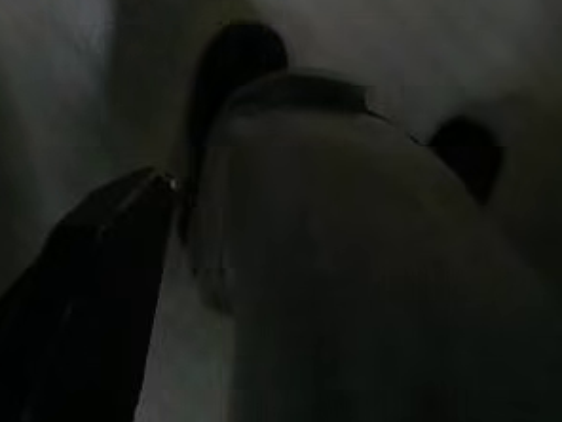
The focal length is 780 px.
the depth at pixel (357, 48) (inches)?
It's roughly 23.1 in from the lens.

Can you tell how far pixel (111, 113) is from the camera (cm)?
About 59.4 cm from the camera.

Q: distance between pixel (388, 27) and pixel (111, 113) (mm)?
Around 221 mm, point to point.

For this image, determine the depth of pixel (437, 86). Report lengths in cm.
It's 60.3 cm away.

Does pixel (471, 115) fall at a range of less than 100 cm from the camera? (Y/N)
Y

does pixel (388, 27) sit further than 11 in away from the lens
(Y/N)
Y

